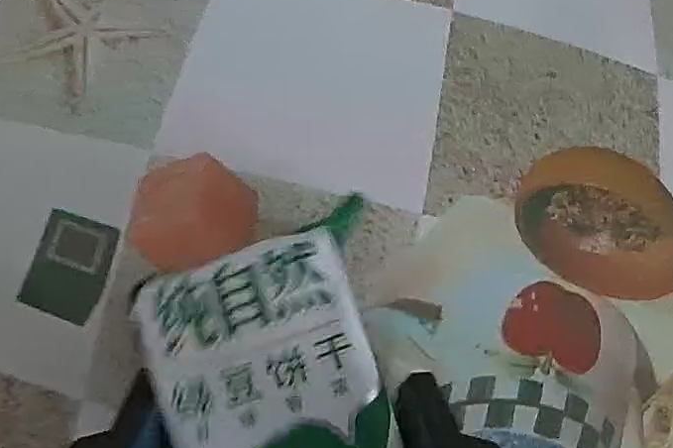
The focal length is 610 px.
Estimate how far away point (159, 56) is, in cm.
15.6
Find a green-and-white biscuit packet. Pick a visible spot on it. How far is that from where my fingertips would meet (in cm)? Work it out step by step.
Where the fingertips would meet: pixel (283, 391), depth ≈ 12.9 cm
Green-and-white biscuit packet: pixel (259, 355), depth ≈ 10.9 cm
Ahead = object depth - fingertip depth = 10.9 - 12.9 = -2.0 cm
Right of the fingertips ≈ -0.5 cm
Down from the fingertips ≈ -1.3 cm
Total distance = √(ahead² + right² + down²) = √((-2.0)² + (-0.5)² + (-1.3)²) = 2.4 cm
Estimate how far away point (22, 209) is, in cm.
14.4
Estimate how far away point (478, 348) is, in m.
0.133
